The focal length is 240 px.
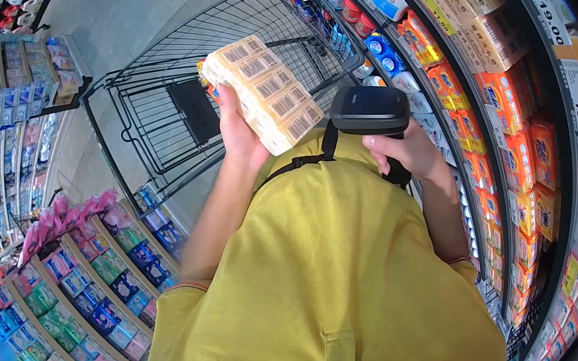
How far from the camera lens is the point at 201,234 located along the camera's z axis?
1.136 ft

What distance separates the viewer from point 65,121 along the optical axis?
149.8cm

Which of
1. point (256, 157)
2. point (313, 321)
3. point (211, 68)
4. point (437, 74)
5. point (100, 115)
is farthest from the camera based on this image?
point (100, 115)

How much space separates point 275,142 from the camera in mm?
321

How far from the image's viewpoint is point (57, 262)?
67.2 centimetres

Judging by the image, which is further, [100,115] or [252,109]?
[100,115]

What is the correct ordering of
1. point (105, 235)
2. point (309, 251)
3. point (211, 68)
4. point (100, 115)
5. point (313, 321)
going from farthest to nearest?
point (100, 115) → point (105, 235) → point (211, 68) → point (309, 251) → point (313, 321)

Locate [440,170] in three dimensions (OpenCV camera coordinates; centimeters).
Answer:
(20.1, -1.5, 26.1)

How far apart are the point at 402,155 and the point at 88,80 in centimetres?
231.5

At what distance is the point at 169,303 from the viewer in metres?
0.263

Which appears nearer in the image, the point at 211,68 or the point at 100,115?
the point at 211,68

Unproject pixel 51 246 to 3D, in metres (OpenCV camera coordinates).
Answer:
(-1.272, 0.345, 0.725)

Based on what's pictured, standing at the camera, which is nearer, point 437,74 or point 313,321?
point 313,321

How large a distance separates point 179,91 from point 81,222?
0.975 meters

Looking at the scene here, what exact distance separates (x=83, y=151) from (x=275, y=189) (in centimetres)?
262.3

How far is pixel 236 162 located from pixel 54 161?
3.102 meters

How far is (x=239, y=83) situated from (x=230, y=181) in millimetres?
143

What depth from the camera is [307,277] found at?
0.701ft

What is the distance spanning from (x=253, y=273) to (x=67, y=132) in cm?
280.2

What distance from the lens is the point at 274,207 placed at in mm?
304

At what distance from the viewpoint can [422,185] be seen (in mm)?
307

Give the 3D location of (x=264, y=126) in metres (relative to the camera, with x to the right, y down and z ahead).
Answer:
(-0.032, -0.073, 0.308)

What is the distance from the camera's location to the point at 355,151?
1.243 ft
